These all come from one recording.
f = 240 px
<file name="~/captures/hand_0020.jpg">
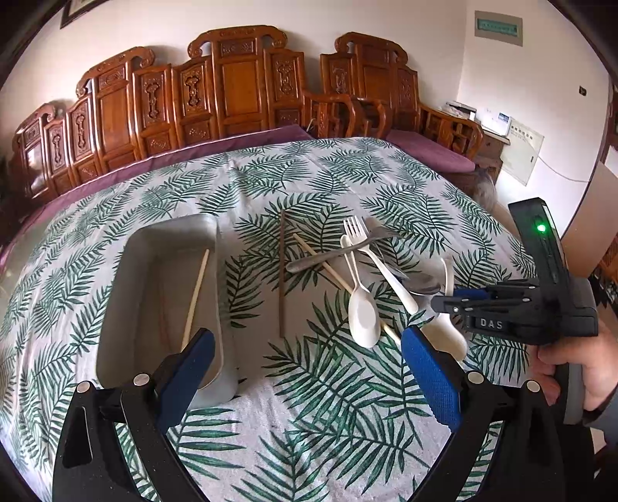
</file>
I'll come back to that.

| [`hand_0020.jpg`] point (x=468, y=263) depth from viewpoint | 29.7 centimetres. |
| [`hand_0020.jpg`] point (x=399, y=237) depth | 32.8 centimetres. |
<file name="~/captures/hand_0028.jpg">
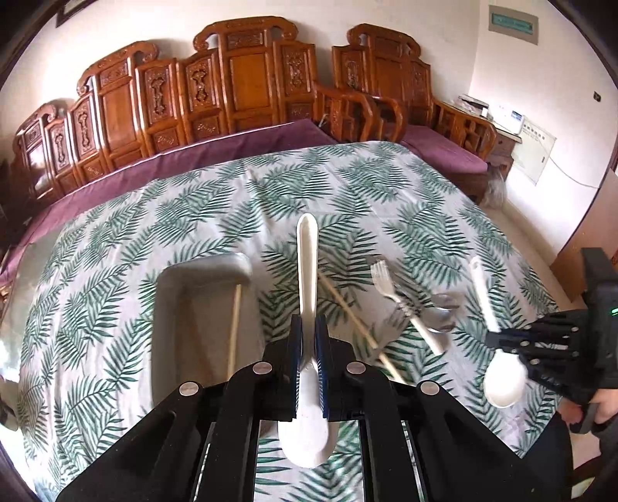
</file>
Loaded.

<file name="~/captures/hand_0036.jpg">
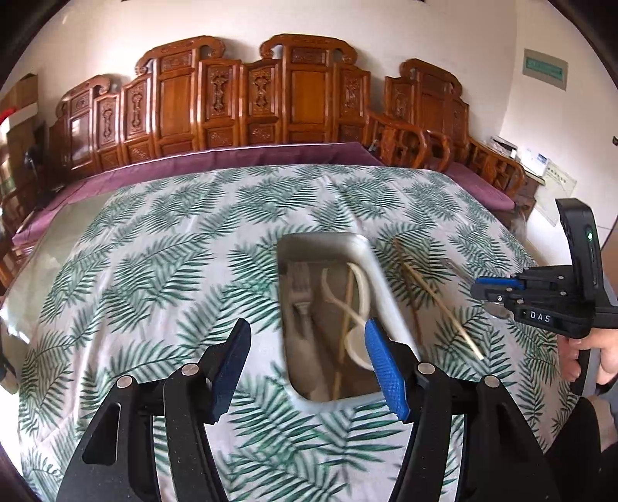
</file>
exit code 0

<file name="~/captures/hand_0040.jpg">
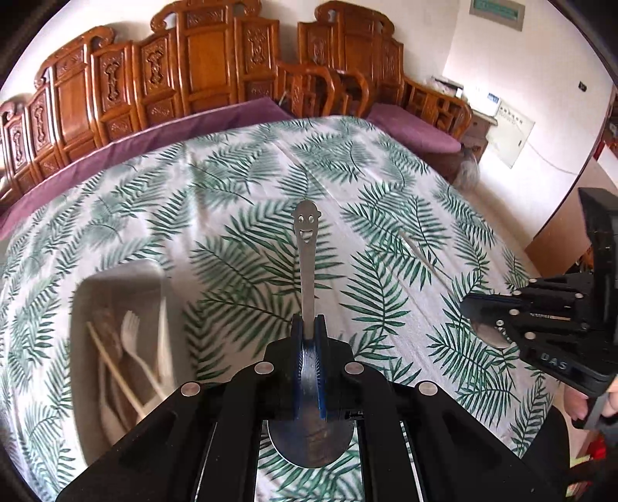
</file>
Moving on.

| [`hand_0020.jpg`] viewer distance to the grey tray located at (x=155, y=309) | 22.6 centimetres. |
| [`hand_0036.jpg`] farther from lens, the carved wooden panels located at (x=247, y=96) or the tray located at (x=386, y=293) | The carved wooden panels. |
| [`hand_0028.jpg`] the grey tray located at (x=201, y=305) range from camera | 28.6 centimetres. |
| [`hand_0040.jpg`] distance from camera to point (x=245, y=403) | 6.2 centimetres. |
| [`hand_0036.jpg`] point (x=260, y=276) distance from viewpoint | 32.1 centimetres. |
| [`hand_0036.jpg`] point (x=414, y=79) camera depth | 101.7 centimetres. |
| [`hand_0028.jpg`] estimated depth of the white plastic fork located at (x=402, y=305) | 29.3 centimetres. |
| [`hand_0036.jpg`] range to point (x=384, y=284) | 25.5 centimetres. |
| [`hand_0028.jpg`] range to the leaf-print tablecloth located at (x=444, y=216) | 42.4 centimetres. |
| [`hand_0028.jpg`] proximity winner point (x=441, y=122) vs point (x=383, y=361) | Point (x=383, y=361). |
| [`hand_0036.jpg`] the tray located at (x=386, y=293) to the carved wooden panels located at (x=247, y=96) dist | 119.8 centimetres. |
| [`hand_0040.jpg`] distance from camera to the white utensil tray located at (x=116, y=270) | 18.3 centimetres. |
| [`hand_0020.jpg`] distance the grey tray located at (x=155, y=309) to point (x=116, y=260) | 14.2 centimetres. |
